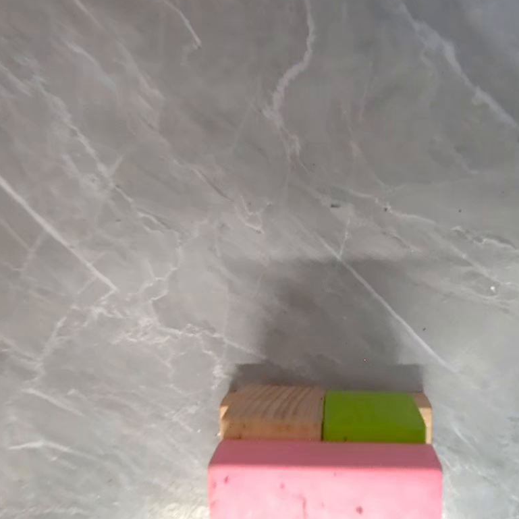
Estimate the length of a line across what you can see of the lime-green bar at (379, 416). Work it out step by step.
Real size ~ 3.0 cm
Edges: (324, 415), (424, 418)
Size in pixels = sqrt((424 - 324)**2 + (418 - 415)**2) = 100 px
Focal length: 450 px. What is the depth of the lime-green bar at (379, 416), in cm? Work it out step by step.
Depth = focal length * real size / size in pixels = 450 * 3.0 / 100 = 13.5 cm
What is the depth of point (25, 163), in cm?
16.4
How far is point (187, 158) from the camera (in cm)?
16.1
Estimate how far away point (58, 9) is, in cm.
15.5
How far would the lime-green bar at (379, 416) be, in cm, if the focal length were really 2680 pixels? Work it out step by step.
Depth = focal length * real size / size in pixels = 2680 * 3.0 / 100 = 80.4 cm
